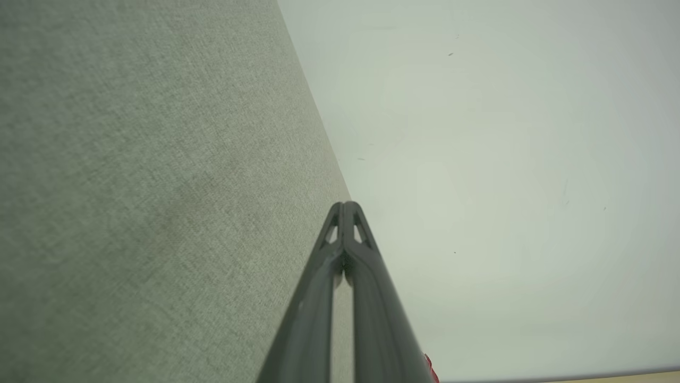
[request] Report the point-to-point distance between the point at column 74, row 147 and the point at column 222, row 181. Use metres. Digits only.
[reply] 0.076
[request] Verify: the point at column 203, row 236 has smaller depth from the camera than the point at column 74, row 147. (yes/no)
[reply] No
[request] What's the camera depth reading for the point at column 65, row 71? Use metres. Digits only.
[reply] 0.094
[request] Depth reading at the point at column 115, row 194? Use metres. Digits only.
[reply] 0.104
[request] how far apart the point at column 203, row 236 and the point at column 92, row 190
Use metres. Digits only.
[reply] 0.057
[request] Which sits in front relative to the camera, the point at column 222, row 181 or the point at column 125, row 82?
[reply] point at column 125, row 82
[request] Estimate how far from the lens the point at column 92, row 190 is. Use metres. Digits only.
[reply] 0.097
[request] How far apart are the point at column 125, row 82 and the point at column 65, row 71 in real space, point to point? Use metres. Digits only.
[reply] 0.023
